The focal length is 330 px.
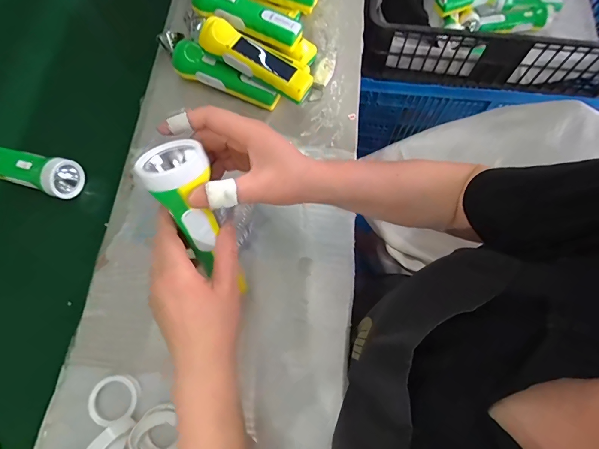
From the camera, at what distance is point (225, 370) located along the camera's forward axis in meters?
0.27

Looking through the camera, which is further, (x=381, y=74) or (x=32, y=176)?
(x=381, y=74)

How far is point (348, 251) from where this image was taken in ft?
1.44

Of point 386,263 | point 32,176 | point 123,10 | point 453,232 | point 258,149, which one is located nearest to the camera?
point 258,149

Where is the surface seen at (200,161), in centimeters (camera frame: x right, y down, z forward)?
(-8.0, -5.1, 27.0)

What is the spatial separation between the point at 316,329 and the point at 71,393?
300 millimetres

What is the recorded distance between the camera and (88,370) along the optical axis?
0.39 meters

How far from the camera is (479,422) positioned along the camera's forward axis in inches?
7.37

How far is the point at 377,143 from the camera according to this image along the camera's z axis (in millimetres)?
980

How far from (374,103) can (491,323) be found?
0.73 metres

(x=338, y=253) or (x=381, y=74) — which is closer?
(x=338, y=253)

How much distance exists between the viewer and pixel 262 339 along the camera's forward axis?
0.40 metres

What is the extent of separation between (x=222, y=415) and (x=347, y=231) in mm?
272

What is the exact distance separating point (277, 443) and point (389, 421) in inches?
8.32

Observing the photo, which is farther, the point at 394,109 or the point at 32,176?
the point at 394,109

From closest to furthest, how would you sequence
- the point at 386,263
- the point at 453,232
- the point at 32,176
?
the point at 453,232 < the point at 32,176 < the point at 386,263

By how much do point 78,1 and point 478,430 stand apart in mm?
1042

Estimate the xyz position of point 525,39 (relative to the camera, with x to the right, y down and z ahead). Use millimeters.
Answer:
(446, -362, 645)

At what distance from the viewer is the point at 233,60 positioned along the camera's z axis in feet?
1.54

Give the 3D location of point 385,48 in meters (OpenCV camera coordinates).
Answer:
(0.186, -0.374, 0.709)

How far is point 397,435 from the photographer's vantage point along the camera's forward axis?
19.9 centimetres

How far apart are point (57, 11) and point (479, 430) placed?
105.8cm

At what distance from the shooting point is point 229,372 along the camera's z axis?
0.877ft
